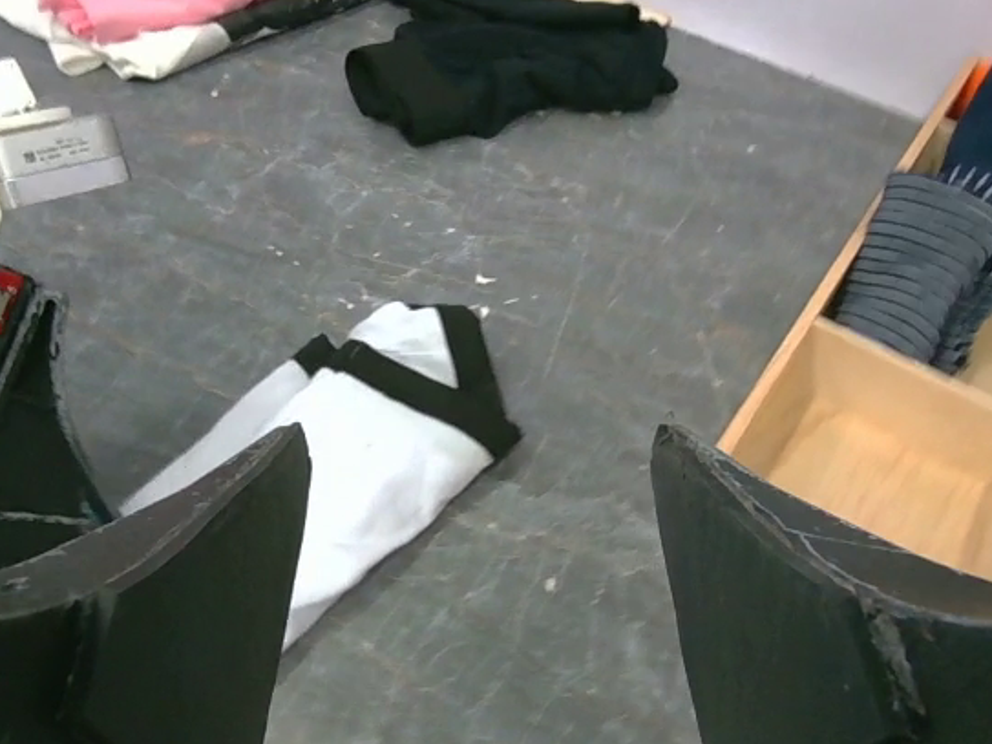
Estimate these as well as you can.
In image terms, is the white cloth at 397,412 left of the end effector?
=> Yep
Give the along-axis distance from the fingertip plane to the white cloth at 397,412.
=> 11.5 cm
